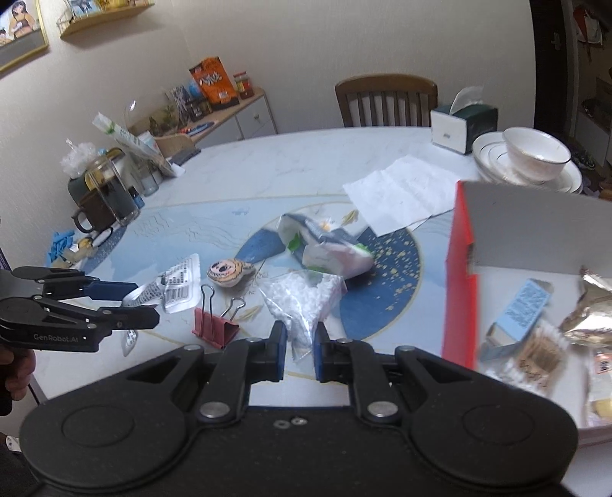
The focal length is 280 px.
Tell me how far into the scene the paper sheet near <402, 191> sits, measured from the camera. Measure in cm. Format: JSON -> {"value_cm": 40.7}
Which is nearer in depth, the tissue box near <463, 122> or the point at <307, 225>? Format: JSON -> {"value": "point at <307, 225>"}
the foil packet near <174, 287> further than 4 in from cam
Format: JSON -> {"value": true}
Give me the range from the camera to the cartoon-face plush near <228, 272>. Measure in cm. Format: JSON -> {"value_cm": 33.1}
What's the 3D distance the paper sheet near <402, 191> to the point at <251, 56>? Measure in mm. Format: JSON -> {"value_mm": 1168}
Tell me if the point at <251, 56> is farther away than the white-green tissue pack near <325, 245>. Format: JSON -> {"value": true}
